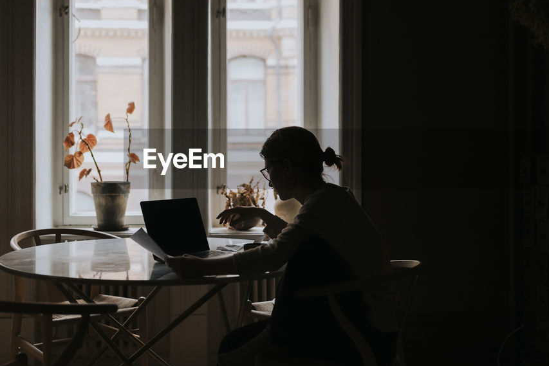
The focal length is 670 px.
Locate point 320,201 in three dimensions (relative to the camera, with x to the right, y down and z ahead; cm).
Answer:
(14, 5, 208)

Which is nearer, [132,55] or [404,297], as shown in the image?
[404,297]

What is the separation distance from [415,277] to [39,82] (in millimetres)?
2520

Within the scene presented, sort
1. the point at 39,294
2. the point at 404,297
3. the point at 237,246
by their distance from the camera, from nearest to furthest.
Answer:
the point at 404,297 → the point at 237,246 → the point at 39,294

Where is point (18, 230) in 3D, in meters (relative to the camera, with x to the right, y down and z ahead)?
(-1.42, 0.26, 3.71)

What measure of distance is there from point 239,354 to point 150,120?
2.31m

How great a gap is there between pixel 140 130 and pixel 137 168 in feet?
0.79

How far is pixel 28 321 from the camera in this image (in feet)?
12.3

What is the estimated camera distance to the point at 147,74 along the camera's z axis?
13.8 ft

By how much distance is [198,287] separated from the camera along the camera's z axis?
12.6 ft

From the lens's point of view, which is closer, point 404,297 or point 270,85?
point 404,297

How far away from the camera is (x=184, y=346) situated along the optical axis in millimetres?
3829

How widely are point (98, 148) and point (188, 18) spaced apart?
3.39 feet

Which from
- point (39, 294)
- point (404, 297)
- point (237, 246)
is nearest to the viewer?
point (404, 297)

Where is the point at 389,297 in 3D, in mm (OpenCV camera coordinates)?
(359, 359, 2148)

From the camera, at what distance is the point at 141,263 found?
8.18ft

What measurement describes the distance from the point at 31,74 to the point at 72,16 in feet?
2.09

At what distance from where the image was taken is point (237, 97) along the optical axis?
14.0 feet

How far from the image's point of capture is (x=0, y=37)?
367 centimetres

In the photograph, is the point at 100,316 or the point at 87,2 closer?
the point at 100,316

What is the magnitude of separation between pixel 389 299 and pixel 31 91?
97.6 inches

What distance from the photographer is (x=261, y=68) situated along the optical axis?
4.29 metres

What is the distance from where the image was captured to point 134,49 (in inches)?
166
